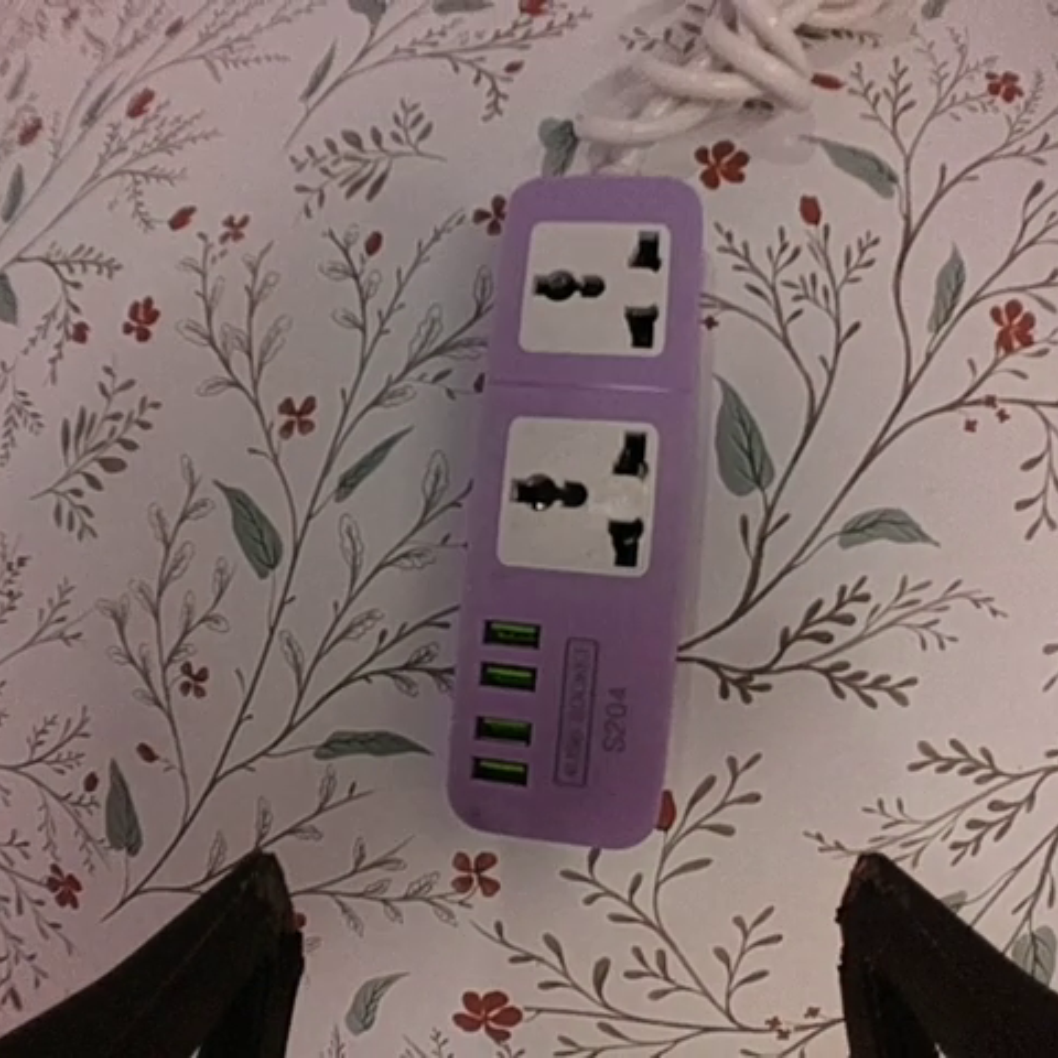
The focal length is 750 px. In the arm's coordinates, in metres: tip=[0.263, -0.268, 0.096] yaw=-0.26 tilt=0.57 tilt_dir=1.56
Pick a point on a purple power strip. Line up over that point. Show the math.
Purple power strip: at (583, 519)
Going straight down, the gripper lands at: (612, 794)
Gap right in the image ≈ -0.007 m
Gap up in the image ≈ 0.060 m
Image right, in the arm's axes = (cos(yaw), sin(yaw)) = (cos(-0.26), sin(-0.26)) = (0.966, -0.257)
Image up, in the arm's axes = (-sin(yaw), cos(yaw)) = (0.257, 0.966)
Move = gap right · image right + gap up · image up = -0.007 · (0.966, -0.257) + 0.060 · (0.257, 0.966) = (0.009, 0.060) m
Target = tip + move = (0.263, -0.268) + (0.009, 0.060) = (0.272, -0.208) m
Length of the move = √(0.009² + 0.060²) = 0.061 m
Lined up to begin with (within 0.02 m)? 0.061 ≥ 0.02, so no
